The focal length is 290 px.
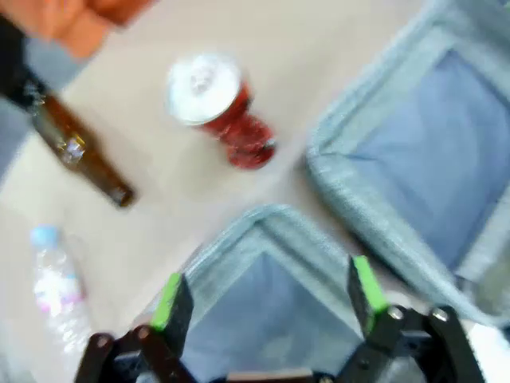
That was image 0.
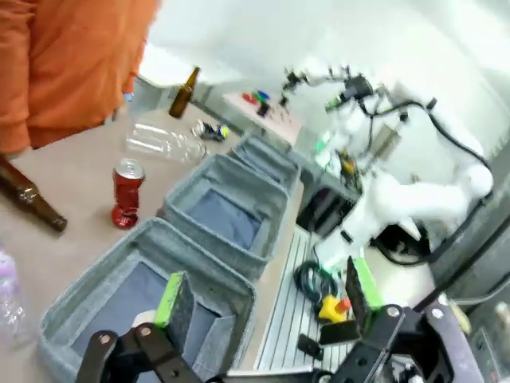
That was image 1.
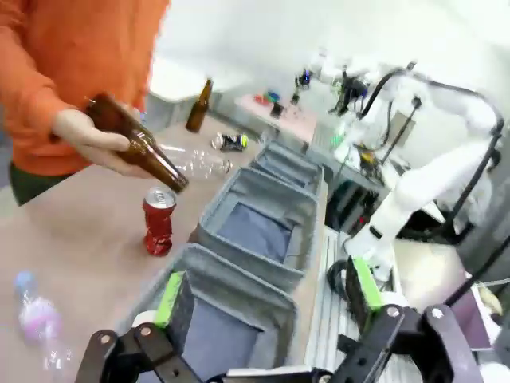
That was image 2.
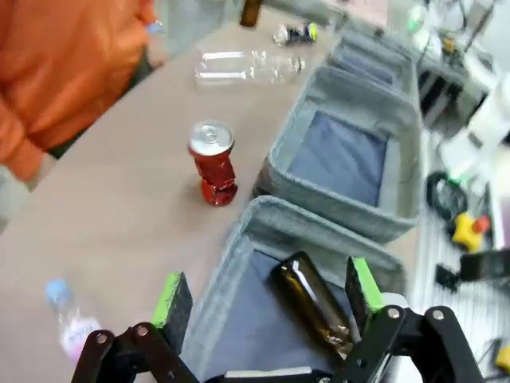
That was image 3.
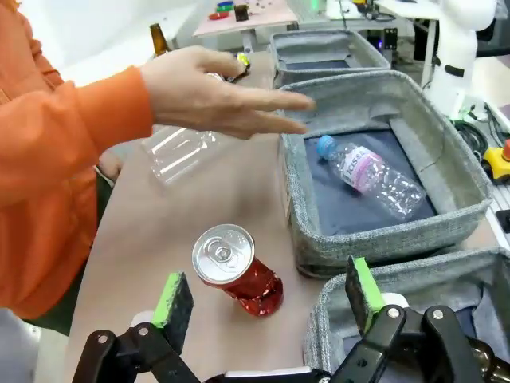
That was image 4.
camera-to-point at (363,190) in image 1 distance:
80.4 inches
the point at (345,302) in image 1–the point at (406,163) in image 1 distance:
116.3 inches
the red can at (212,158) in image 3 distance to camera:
12.6 inches
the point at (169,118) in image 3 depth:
19.1 inches
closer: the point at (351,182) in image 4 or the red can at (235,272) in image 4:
the red can at (235,272) in image 4
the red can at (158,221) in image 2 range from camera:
18.1 inches
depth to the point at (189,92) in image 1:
36.5 inches
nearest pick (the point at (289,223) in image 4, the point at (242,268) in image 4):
the point at (242,268) in image 4
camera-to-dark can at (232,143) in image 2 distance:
38.0 inches
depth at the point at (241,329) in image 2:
17.9 inches
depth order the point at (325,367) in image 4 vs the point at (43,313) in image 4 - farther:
the point at (43,313) in image 4
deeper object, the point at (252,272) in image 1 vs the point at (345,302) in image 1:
the point at (345,302) in image 1
